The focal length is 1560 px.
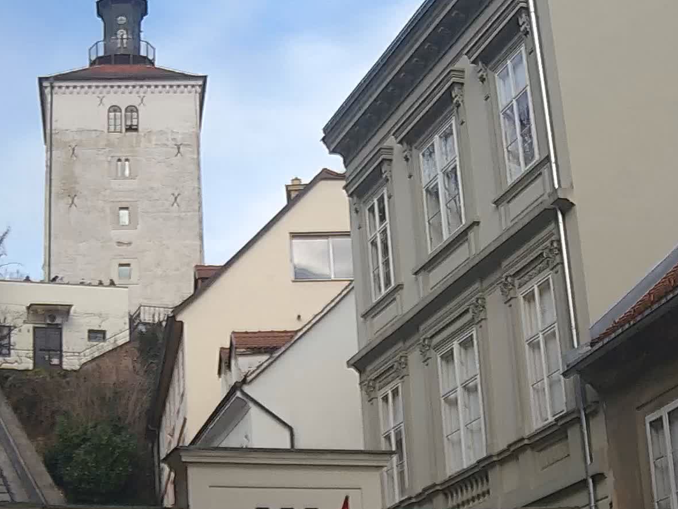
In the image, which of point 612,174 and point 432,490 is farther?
point 432,490

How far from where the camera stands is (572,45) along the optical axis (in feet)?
66.4

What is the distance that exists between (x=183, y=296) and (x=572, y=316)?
192ft

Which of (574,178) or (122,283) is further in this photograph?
(122,283)

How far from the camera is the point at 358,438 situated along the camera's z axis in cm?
3247

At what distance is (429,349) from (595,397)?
542 cm

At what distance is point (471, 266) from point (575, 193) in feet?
9.80

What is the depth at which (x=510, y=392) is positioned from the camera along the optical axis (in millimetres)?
21114

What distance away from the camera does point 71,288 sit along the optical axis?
66.3 metres

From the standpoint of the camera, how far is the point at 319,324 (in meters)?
33.6

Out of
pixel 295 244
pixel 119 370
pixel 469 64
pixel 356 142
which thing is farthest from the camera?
pixel 119 370

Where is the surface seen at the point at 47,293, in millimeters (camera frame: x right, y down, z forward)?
(-12277, 1628, 65474)

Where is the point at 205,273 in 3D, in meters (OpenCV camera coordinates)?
(-3.87, 0.55, 45.16)

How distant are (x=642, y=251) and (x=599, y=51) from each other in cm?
278

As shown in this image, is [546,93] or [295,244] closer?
[546,93]

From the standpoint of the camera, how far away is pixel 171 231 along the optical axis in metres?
79.0

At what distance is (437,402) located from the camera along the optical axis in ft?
78.2

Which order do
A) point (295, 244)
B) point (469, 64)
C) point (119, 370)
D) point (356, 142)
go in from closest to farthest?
point (469, 64), point (356, 142), point (295, 244), point (119, 370)

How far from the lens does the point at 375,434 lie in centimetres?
2646

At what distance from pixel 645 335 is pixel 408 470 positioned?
7876mm

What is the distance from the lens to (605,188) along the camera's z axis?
774 inches

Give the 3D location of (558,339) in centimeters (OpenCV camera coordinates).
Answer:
(278, 108, 1982)

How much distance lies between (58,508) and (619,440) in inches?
274
